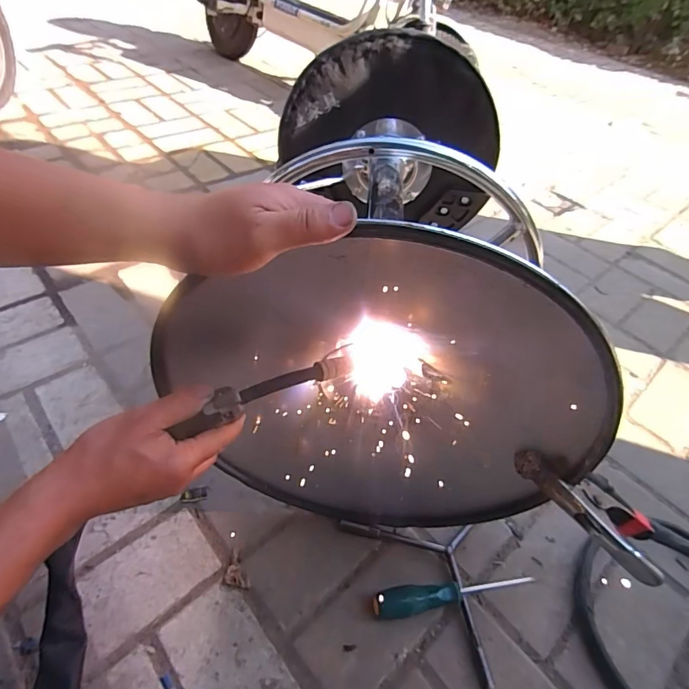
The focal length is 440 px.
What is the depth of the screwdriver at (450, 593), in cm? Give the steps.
Edge pixels: (372, 607), (532, 578)
Physical size parallel to the image plane ≈ 18.6 cm
Size in the image = √((532 - 372)² + (607 - 578)²) = 163 px
Distance = focal length · physical size / size in the image = 440 · 18.6 / 163 = 50.2 cm
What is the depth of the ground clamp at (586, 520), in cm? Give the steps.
Edge pixels: (517, 453), (660, 585)
Physical size parallel to the image plane ≈ 19.0 cm
Size in the image = √((660 - 517)² + (585 - 453)²) = 195 px
Distance = focal length · physical size / size in the image = 440 · 19.0 / 195 = 42.9 cm
